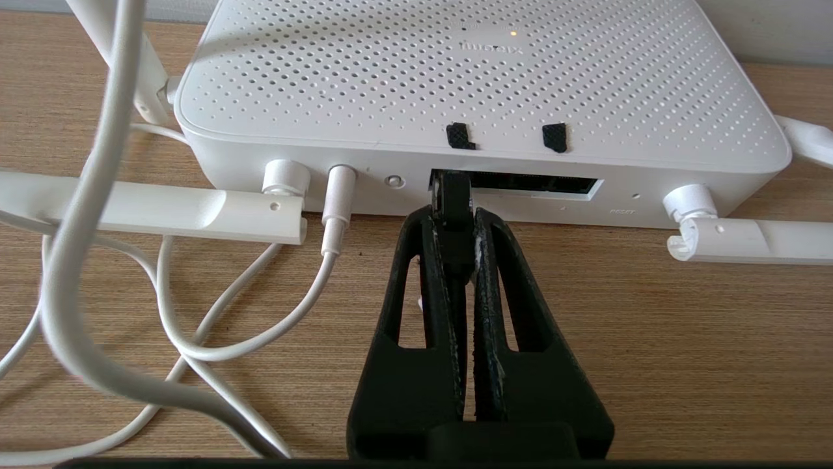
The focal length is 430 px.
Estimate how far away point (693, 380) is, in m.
0.12
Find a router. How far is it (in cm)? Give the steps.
Position in the image: (482, 84)
Edges: (175, 114), (773, 114)
Apparent size = 773 - 175 = 598 px
True size ~ 20.0 cm
Distance from the camera = focal length * true size / apparent size = 430 * 20.0 / 598 = 14.4 cm
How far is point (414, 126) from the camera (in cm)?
12.8
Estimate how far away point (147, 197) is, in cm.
11.5
